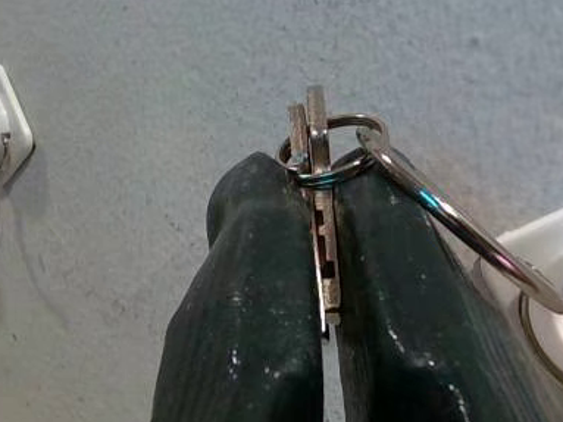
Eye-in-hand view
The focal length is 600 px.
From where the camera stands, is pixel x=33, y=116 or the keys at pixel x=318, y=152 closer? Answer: Checking pixel x=33, y=116 against the keys at pixel x=318, y=152, the one with less depth is the keys at pixel x=318, y=152.
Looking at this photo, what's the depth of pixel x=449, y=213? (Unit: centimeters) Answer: From the lens, pixel x=449, y=213 is about 9.0 cm away.
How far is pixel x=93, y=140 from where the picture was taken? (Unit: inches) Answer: Pixel x=93, y=140 lies at roughly 7.9 in from the camera.
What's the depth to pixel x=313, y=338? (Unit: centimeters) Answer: Looking through the camera, pixel x=313, y=338 is about 6.2 cm away.
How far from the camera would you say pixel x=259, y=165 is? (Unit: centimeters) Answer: Looking through the camera, pixel x=259, y=165 is about 9.3 cm away.
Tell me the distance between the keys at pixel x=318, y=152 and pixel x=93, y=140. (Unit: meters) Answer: The keys at pixel x=318, y=152 and pixel x=93, y=140 are 0.122 m apart.
